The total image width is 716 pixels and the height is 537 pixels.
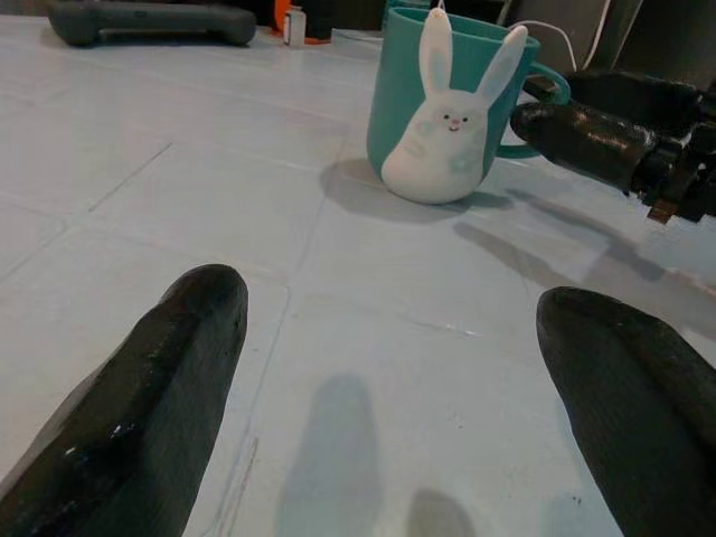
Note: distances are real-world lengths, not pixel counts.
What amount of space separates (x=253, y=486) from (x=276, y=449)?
0.013 m

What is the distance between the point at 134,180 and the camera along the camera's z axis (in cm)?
24.9

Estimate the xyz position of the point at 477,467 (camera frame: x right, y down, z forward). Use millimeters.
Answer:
(37, 64, 144)

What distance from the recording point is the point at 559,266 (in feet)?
0.812

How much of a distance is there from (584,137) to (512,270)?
0.242 ft

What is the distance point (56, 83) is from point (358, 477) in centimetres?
38.7

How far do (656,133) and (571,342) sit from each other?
0.168 m

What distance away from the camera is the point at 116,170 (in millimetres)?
255

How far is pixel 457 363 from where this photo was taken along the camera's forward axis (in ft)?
0.585

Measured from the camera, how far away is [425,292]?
0.211 metres

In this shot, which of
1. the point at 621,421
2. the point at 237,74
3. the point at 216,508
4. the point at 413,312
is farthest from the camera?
the point at 237,74

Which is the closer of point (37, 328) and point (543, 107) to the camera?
point (37, 328)

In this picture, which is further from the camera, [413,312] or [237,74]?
[237,74]

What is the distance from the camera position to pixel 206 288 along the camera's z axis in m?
0.083

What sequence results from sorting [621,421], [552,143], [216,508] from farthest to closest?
1. [552,143]
2. [216,508]
3. [621,421]

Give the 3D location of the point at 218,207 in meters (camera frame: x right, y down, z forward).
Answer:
(-0.078, -0.032, 0.241)

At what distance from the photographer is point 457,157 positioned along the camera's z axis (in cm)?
24.9

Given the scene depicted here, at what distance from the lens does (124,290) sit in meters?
0.181

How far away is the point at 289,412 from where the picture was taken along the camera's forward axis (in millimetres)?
149

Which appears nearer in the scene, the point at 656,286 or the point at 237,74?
the point at 656,286

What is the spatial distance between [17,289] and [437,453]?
0.556 ft

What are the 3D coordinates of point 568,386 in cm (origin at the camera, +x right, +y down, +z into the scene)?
(4.0, 2.3, 8.8)

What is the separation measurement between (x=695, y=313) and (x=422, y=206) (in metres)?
0.159
